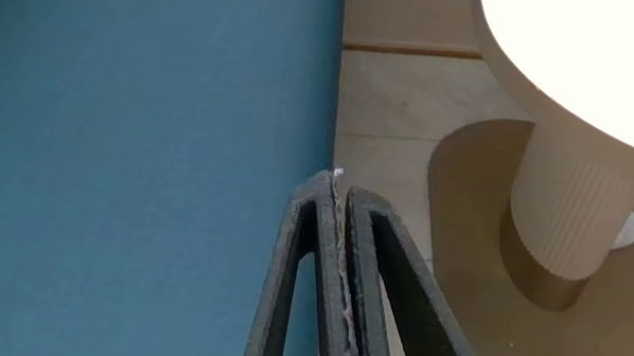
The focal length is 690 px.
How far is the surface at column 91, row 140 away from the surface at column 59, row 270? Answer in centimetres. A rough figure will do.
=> 17 cm
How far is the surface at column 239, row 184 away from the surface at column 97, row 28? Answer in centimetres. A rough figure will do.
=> 33 cm
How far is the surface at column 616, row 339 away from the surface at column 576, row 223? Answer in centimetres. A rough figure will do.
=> 25 cm
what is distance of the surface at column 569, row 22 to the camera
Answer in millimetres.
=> 419 mm
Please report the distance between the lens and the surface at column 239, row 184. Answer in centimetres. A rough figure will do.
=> 65 cm
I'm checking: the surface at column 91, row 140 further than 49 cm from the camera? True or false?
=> true
